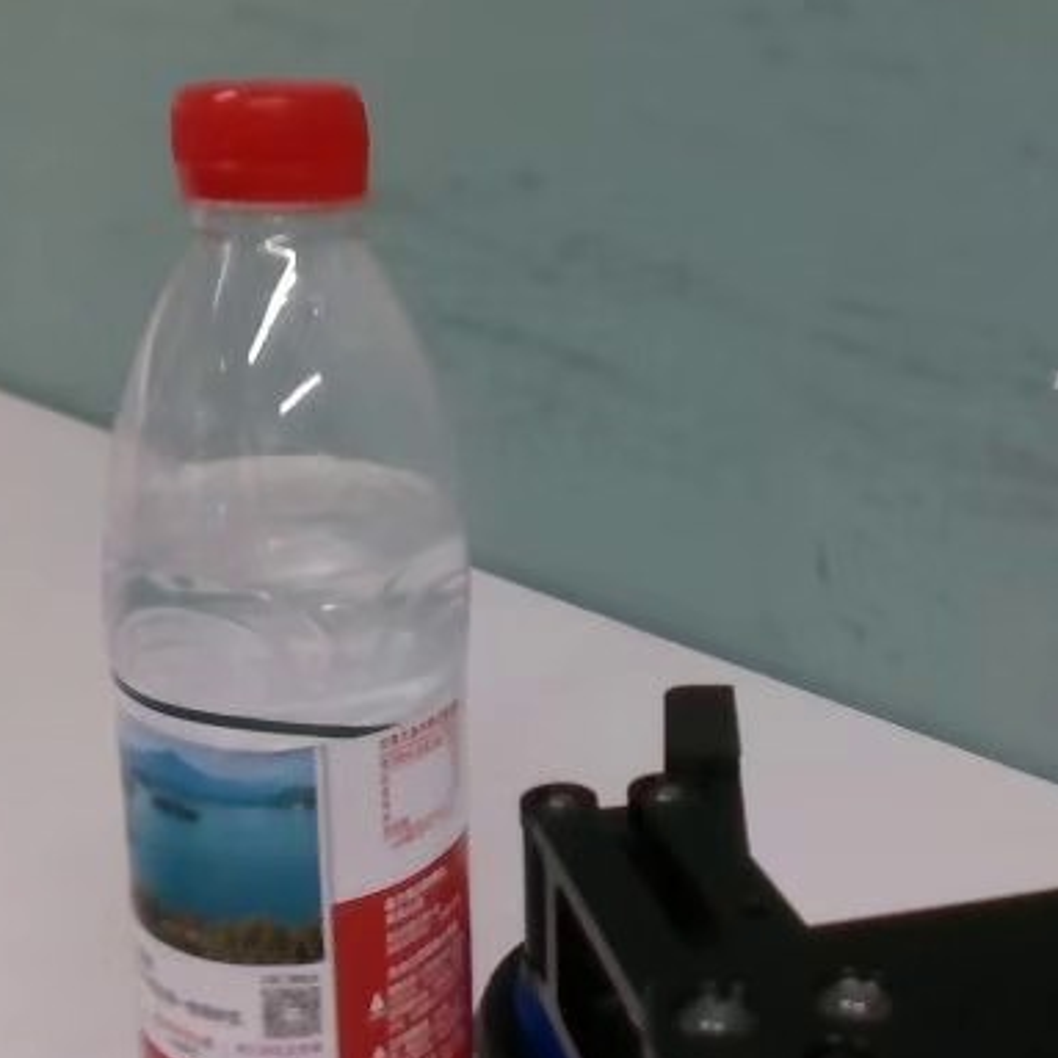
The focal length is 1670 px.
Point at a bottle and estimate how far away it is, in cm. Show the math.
Location: (285, 551)
Opposite edges: (106, 603), (465, 599)
Size in pixels = sqrt((465 - 106)^2 + (603 - 599)^2) = 359 px
True size: about 6.1 cm
Distance from the camera = focal length * true size / size in pixels = 1670 * 6.1 / 359 = 28.4 cm
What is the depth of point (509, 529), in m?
0.681
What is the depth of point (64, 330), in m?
0.867
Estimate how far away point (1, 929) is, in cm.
43.7
